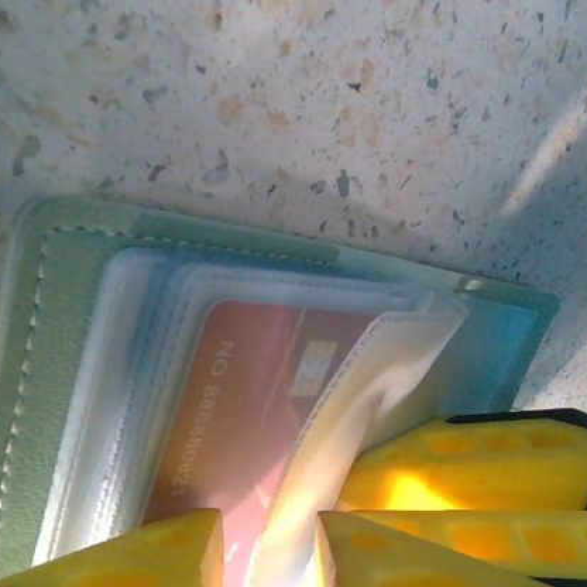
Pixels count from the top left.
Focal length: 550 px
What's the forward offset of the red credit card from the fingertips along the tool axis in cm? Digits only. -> 1
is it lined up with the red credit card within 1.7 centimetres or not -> no
